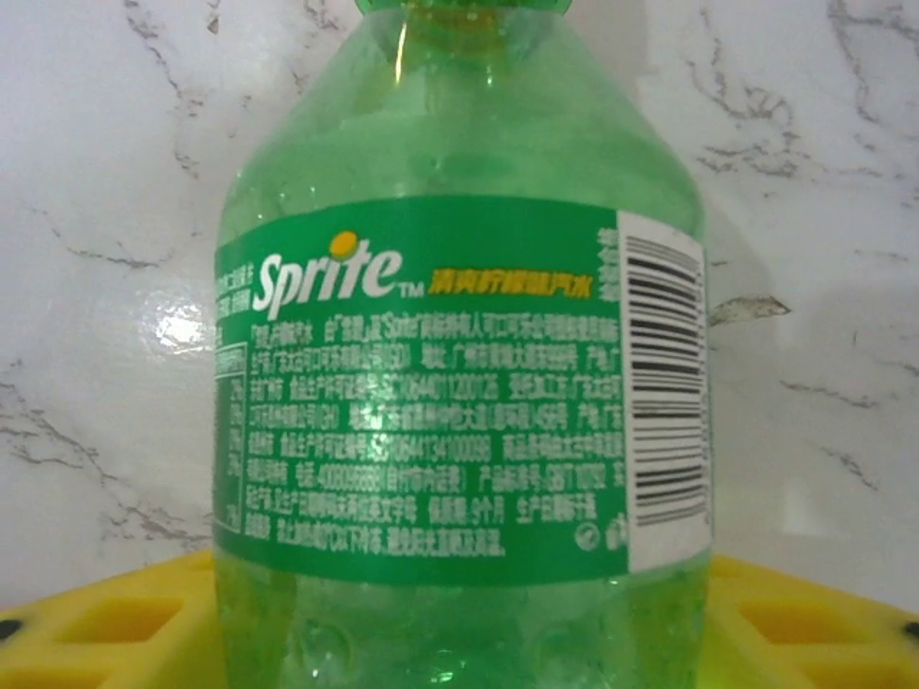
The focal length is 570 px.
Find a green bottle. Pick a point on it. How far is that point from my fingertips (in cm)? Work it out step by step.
Where the fingertips would meet: at (462, 567), depth ≈ 9.3 cm
Green bottle: at (464, 462), depth ≈ 5.6 cm
Ahead = object depth − fingertip depth = 5.6 − 9.3 = -3.7 cm
Right of the fingertips ≈ 0.0 cm
Down from the fingertips ≈ -2.5 cm
Total distance = √(ahead² + right² + down²) = √((-3.7)² + 0.0² + (-2.5)²) = 4.5 cm
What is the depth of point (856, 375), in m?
0.10
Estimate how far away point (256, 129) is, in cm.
10.9
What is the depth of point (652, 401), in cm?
6.3
